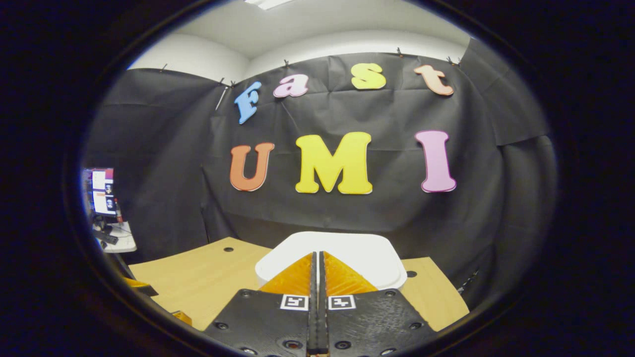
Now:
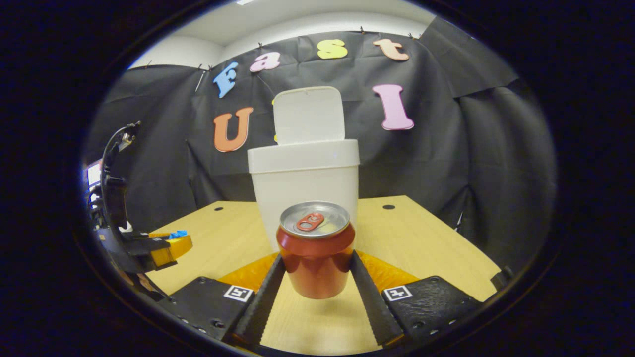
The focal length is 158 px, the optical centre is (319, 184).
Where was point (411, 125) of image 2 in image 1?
[452, 186]
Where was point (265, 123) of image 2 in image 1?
[286, 166]
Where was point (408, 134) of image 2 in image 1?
[447, 196]
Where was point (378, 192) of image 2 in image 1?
[404, 254]
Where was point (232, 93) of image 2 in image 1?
[253, 121]
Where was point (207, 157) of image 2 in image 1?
[221, 191]
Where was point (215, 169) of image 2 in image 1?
[229, 206]
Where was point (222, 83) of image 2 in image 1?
[243, 105]
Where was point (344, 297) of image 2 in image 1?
out of view
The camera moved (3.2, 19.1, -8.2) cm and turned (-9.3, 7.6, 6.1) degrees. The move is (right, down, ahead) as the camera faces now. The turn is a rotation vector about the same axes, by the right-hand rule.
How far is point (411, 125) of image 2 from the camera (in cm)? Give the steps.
Same point in image 1: (452, 186)
Lens distortion: too large to triangulate
Depth by eye: about 61.9 cm
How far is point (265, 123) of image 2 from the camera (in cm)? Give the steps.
Same point in image 1: (286, 166)
Lens distortion: too large to triangulate
Depth by eye: about 79.2 cm
